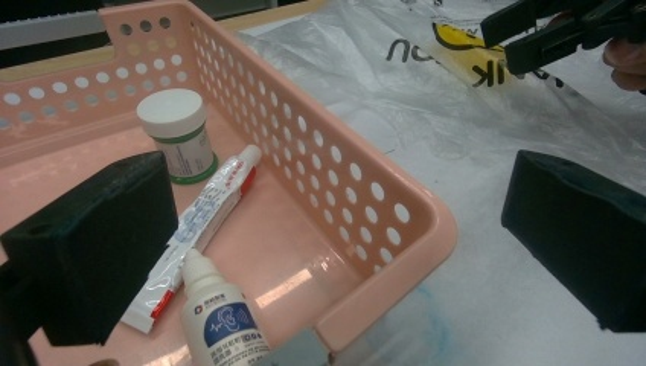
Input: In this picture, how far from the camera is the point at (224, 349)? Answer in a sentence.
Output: By my estimate, the point at (224, 349) is 13.4 centimeters from the camera.
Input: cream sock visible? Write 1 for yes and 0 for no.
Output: 0
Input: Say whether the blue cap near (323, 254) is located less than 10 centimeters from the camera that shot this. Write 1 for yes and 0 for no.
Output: This photo doesn't show any blue cap.
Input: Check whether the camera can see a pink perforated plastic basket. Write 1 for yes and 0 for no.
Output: 1
